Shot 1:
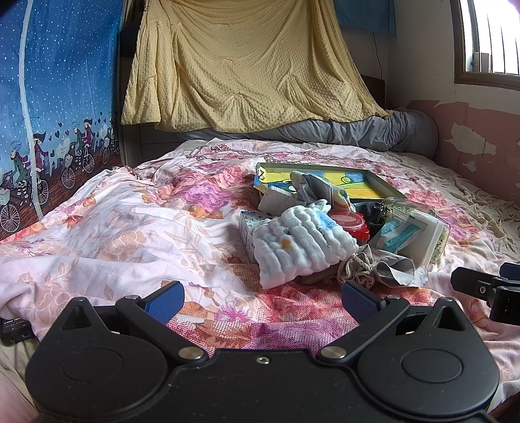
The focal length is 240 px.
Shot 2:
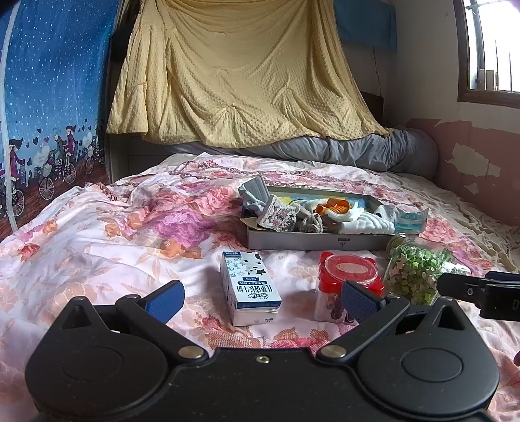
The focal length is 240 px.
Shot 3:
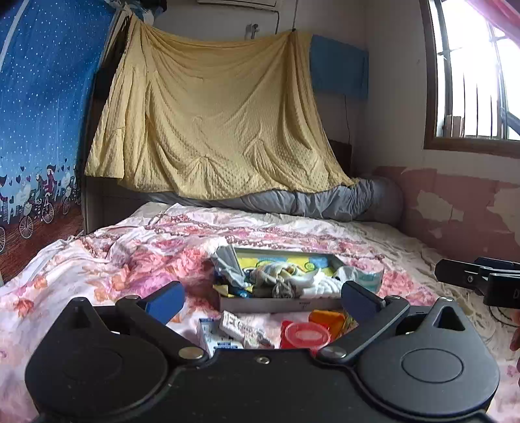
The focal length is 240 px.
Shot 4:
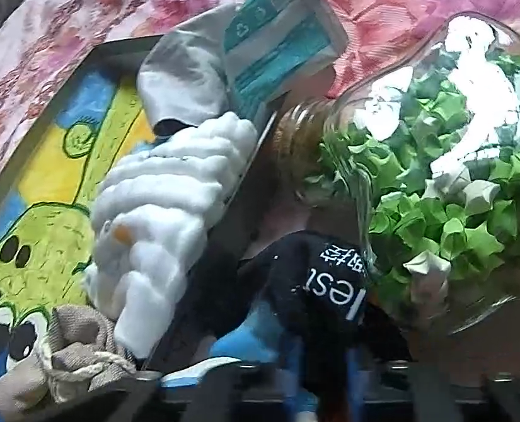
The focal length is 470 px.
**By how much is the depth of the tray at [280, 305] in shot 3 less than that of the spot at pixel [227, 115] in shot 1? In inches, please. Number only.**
30.8

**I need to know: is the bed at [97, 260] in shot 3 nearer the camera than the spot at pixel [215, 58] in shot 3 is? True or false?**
true

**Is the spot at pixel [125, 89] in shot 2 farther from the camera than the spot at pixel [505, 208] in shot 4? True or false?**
true

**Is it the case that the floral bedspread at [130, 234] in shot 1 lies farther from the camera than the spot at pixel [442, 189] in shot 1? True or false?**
false

